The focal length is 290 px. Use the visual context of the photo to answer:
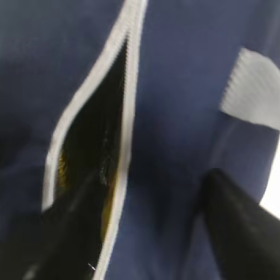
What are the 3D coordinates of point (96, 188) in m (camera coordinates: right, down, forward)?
(-0.016, 0.019, 0.111)

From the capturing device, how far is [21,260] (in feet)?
0.212

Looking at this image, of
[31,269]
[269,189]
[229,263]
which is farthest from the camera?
[269,189]

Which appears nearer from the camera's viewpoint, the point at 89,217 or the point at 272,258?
the point at 272,258

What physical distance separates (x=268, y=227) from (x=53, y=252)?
55 millimetres

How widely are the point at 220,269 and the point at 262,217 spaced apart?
0.098 feet

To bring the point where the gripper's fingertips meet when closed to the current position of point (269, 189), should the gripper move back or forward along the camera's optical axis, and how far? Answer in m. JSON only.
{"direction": "forward", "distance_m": 0.159}

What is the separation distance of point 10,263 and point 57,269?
0.040 feet

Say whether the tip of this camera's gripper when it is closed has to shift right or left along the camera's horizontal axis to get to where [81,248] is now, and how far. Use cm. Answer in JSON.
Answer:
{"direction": "left", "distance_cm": 2.4}

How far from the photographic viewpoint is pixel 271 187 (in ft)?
0.916

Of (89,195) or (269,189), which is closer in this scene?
(89,195)

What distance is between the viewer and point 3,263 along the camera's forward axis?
0.063m

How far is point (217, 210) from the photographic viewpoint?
100 millimetres

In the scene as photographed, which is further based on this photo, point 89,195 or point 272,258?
point 89,195

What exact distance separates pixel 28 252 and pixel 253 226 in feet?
0.185

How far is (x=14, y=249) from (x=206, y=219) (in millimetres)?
73

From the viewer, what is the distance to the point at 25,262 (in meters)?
0.064

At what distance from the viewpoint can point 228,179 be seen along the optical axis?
104mm

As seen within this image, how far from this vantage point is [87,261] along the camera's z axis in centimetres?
10.4

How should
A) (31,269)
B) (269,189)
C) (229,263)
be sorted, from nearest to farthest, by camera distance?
(31,269) < (229,263) < (269,189)

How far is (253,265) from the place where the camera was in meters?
0.069

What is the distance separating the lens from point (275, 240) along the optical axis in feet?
0.229

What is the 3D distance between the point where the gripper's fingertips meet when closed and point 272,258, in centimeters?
6.5

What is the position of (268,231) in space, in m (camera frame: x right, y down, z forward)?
(0.033, 0.024, 0.074)

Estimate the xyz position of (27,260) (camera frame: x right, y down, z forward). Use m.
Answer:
(-0.024, 0.026, 0.064)

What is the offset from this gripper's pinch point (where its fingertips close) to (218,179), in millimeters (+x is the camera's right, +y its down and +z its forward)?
(24, -7, -18)
